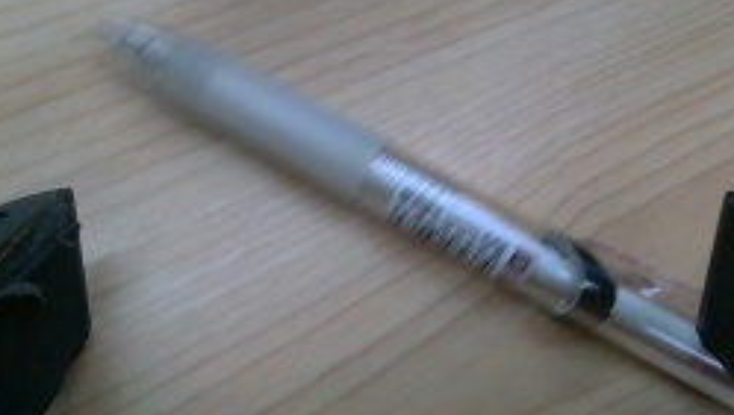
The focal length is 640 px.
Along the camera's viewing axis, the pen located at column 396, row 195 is 10.7 centimeters out.
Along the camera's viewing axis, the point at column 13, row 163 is 10.3 centimeters out.
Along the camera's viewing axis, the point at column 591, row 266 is 10.8 centimeters out.
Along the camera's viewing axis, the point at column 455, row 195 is 10.9 centimeters out.
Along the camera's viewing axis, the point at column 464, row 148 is 11.9 centimeters out.
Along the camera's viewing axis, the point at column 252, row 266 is 10.4 centimeters out.
